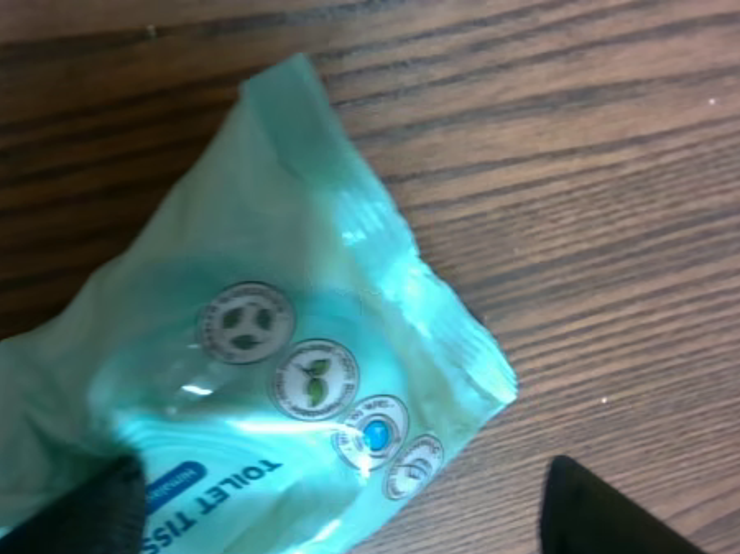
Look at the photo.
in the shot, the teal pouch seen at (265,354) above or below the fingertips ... Above.
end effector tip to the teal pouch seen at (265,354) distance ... 0.03m.
